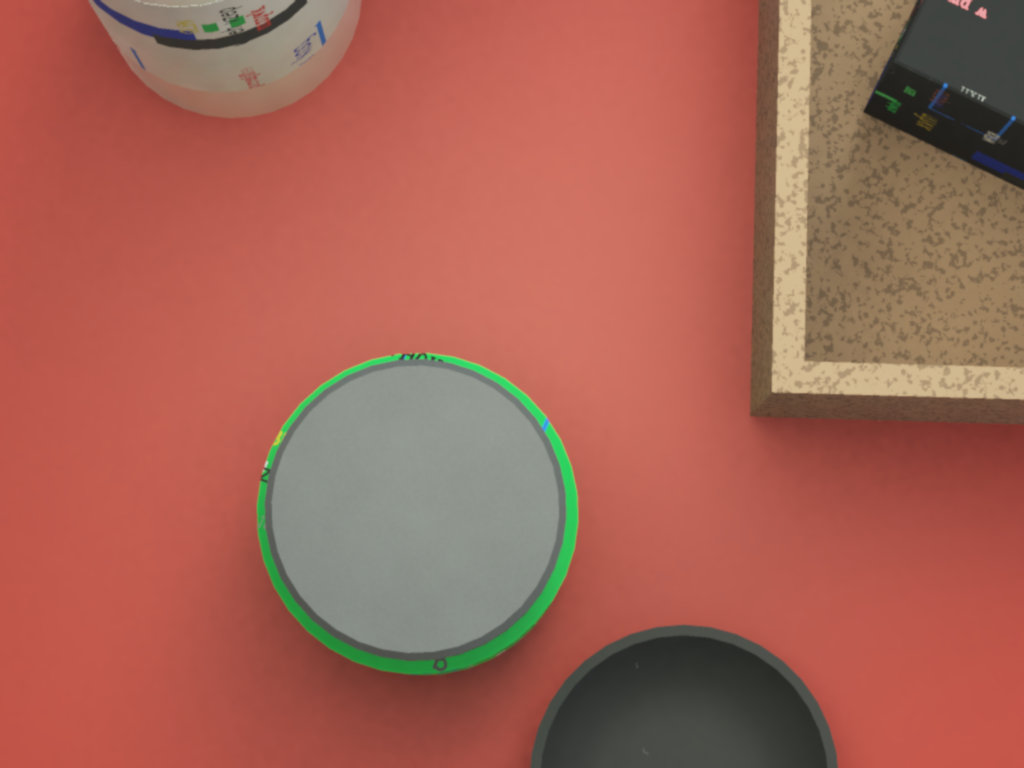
Please report the distance between the lens and the jar near (x=417, y=514). (in centimetres) Return JSON. Answer: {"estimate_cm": 80.6}
Quick one: depth of the point at (x=785, y=385), in centimetres? Return JSON. Answer: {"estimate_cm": 82.9}
Taking 200 centimeters as the threshold, is the point at (x=434, y=362) beyond it from the camera? Return JSON. Answer: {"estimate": false}
Work out how far the point at (x=434, y=362) is from the jar near (x=417, y=514). (in centimetres) Return JSON. Answer: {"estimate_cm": 4.0}
what is distance between the point at (x=465, y=650) and the point at (x=785, y=385)
(in centimetres) Return JSON. Answer: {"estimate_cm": 11.2}
